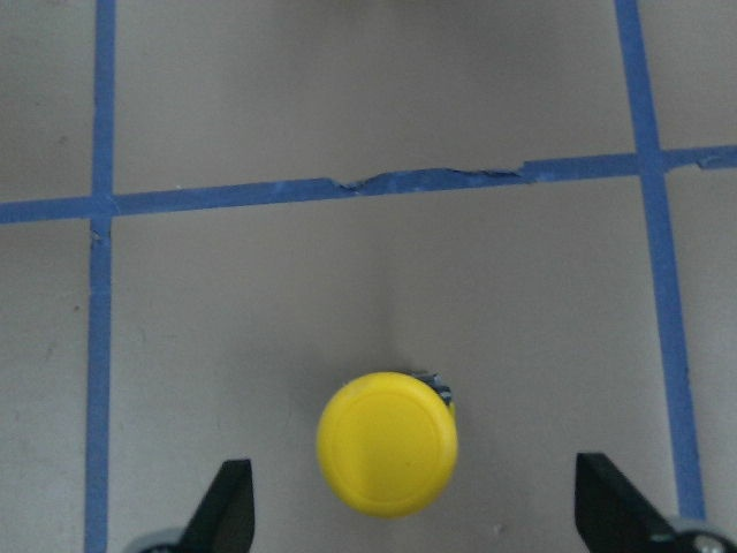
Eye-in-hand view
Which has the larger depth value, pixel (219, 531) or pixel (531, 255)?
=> Pixel (531, 255).
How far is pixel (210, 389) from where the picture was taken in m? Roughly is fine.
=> 0.23 meters.
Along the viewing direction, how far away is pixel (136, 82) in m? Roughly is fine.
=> 0.25 meters.
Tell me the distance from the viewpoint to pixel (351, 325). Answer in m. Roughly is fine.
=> 0.23 meters.
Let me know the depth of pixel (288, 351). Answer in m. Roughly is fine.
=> 0.23 meters.
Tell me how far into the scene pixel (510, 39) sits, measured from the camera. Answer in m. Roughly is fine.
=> 0.24 meters.
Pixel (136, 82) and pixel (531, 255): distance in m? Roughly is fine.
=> 0.19 meters.
